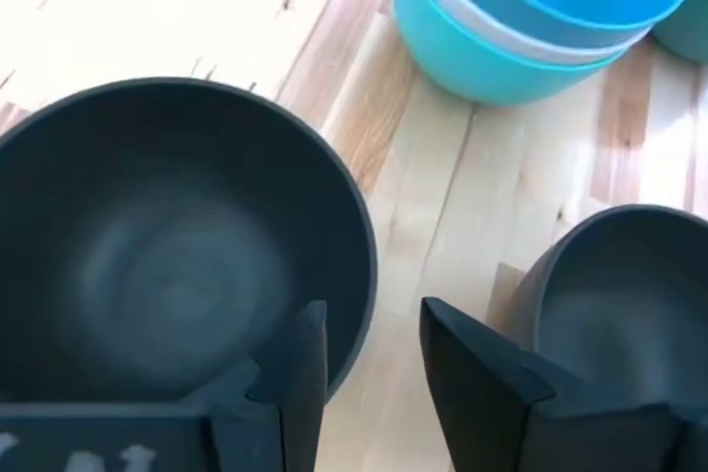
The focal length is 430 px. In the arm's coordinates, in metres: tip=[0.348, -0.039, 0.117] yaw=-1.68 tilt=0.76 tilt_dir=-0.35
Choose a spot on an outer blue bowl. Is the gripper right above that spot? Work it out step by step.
Outer blue bowl: pixel (487, 79)
Where the gripper would land: (299, 369)
Error right in the picture ~ 0.090 m
Error up in the picture ~ 0.150 m
Picture right, in the arm's axes = (cos(yaw), sin(yaw)) = (cos(-1.68), sin(-1.68)) = (-0.109, -0.994)
Picture up, in the arm's axes = (-sin(yaw), cos(yaw)) = (0.994, -0.109)
Move = error right * picture right + error up * picture up = 0.090 * (-0.109, -0.994) + 0.150 * (0.994, -0.109) = (0.139, -0.106) m
Target = tip + move = (0.348, -0.039) + (0.139, -0.106) = (0.487, -0.145) m
Length of the move = sqrt(0.139**2 + (-0.106)**2) = 0.175 m
Lined up (within 0.02 m)? 0.175 >= 0.02, so no
